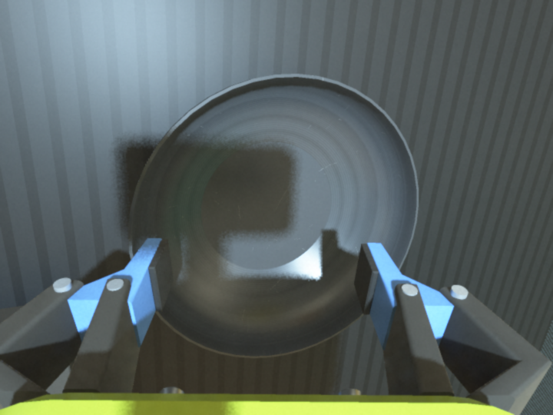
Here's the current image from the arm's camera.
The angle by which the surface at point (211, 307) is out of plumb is 48 degrees.
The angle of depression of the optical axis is 64 degrees.
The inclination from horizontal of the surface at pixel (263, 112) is 32 degrees.
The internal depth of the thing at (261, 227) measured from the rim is 3.6 centimeters.
